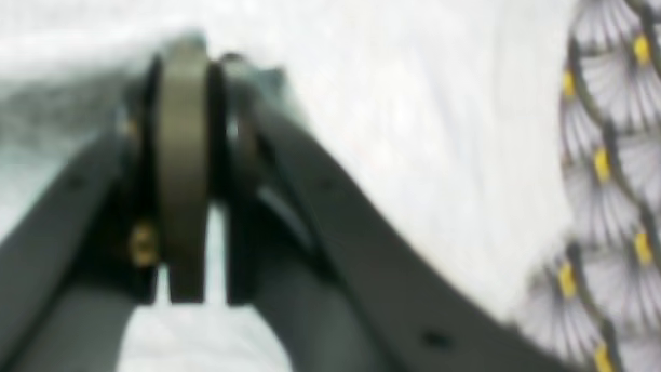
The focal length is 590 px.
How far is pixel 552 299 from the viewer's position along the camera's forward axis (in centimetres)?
21.6

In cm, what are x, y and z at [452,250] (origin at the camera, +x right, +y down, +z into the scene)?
(3.8, 2.0, 20.6)

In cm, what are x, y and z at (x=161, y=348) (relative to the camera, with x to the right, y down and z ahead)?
(-5.5, 5.3, 19.0)

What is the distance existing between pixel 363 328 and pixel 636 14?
192 mm

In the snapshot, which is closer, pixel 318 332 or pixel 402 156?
pixel 318 332

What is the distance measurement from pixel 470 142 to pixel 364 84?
0.128ft

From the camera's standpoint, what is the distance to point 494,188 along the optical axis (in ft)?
0.683

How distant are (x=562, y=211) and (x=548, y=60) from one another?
0.050m

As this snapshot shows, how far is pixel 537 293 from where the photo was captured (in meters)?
0.215

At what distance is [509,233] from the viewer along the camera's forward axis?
8.30 inches

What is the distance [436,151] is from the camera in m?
0.201

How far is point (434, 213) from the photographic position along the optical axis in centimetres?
20.4

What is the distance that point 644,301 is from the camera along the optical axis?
22.2 centimetres

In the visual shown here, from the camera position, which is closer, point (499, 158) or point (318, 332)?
point (318, 332)

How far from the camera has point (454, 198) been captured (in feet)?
0.672

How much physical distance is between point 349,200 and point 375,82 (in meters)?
0.116

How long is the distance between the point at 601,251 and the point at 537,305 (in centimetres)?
2.7

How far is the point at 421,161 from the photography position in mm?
200

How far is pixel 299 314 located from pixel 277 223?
0.013m

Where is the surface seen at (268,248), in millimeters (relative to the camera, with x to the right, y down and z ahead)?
(-10, 9, 92)
